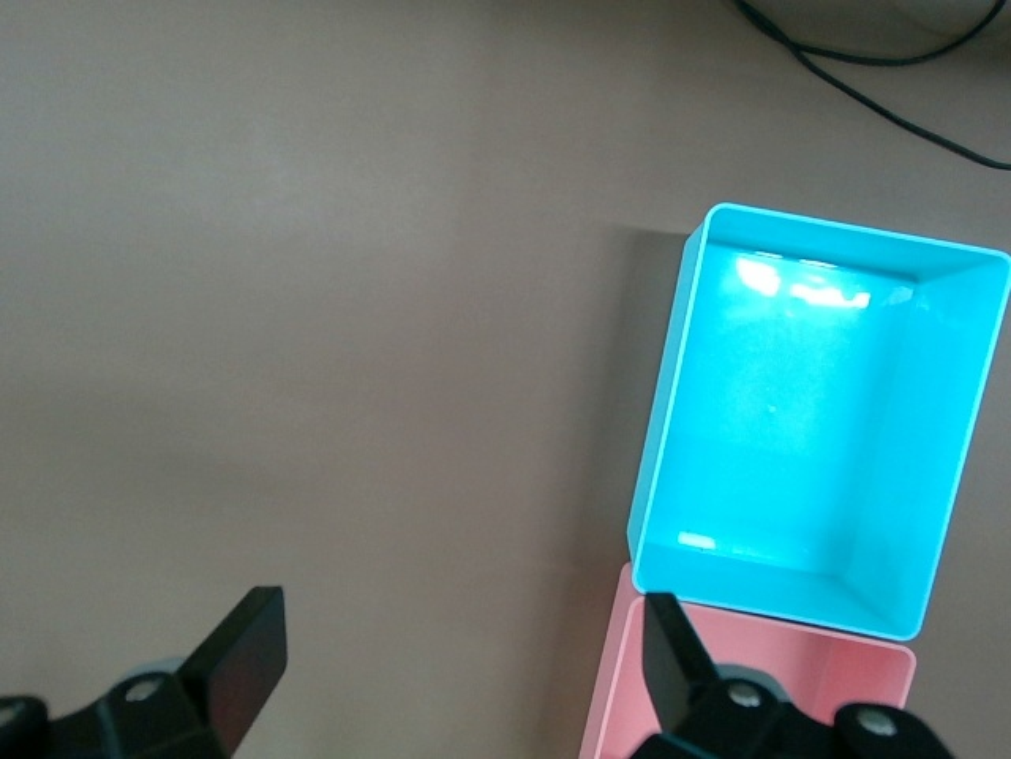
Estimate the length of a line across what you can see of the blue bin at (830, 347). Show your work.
Actual size ~ 32.4 cm
Edges: (775, 615), (855, 227)
Size in the image = sqrt((855 - 775)**2 + (615 - 227)**2) = 396 px
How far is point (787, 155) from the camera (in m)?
0.56
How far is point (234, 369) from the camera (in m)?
0.60
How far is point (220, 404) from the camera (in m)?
0.60
